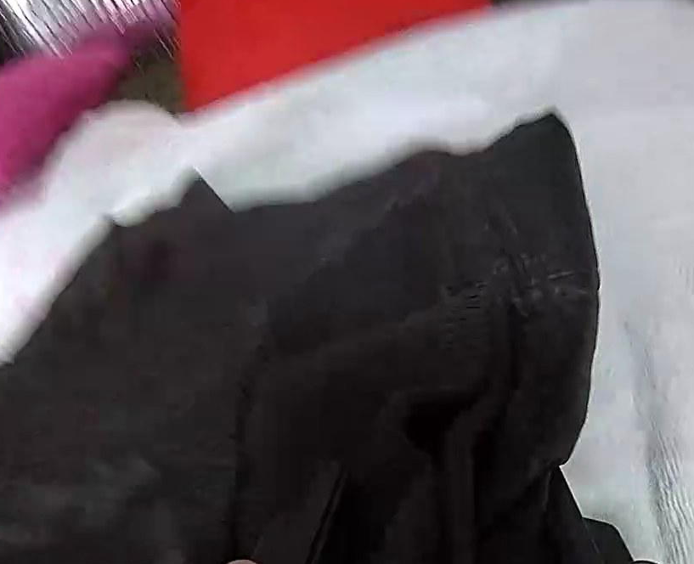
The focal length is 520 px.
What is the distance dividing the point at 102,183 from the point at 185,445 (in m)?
0.37

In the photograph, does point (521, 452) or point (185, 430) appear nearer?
point (521, 452)

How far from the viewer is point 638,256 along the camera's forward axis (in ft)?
0.59

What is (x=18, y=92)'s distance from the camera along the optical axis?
0.49 m

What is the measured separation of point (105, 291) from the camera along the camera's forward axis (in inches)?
11.62

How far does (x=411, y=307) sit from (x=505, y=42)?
1.010ft

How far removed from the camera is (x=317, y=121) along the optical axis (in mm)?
375

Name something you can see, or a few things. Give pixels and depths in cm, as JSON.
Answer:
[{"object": "jacket", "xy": [341, 333], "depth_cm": 16.8}]

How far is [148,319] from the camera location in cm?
24.6

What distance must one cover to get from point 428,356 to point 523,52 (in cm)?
30.3

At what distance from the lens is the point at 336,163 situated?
31.4cm

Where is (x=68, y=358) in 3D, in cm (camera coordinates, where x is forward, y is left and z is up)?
(26.1, 15.8, -3.8)

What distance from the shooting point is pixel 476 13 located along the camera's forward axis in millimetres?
477

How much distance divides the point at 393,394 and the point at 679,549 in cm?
9.2

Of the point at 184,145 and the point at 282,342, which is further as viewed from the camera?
the point at 184,145

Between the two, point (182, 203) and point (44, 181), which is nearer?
point (182, 203)

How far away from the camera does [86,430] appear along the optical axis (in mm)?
203

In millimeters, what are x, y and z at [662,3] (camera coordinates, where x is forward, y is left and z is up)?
(351, -262, 256)
